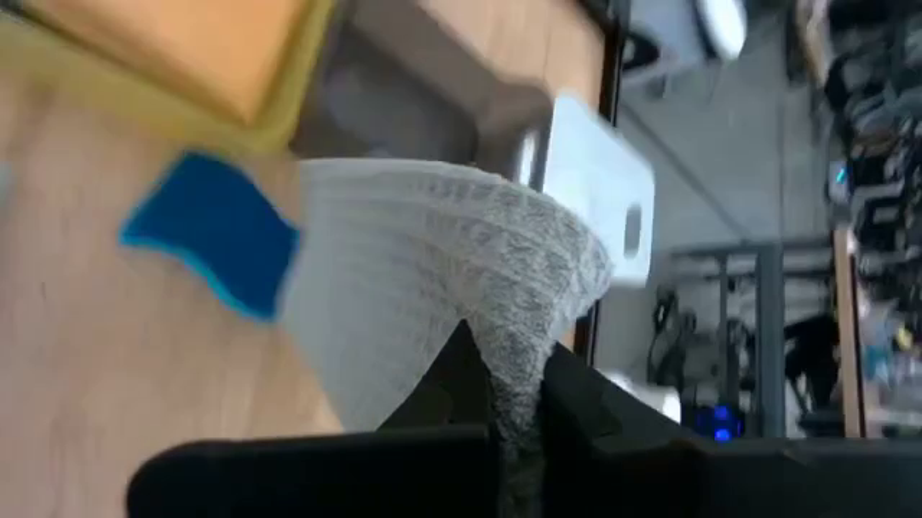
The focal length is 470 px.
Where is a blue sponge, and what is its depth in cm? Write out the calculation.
Position in the image: (206, 220)
Endpoints: (199, 272), (251, 183)
Size in pixels = sqrt((251 - 199)^2 + (272 - 183)^2) = 103 px
Real size: about 6.1 cm
Depth = focal length * real size / size in pixels = 470 * 6.1 / 103 = 27.8 cm
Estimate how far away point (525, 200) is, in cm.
9.4
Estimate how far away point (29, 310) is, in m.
0.22
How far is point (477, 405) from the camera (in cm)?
6.6
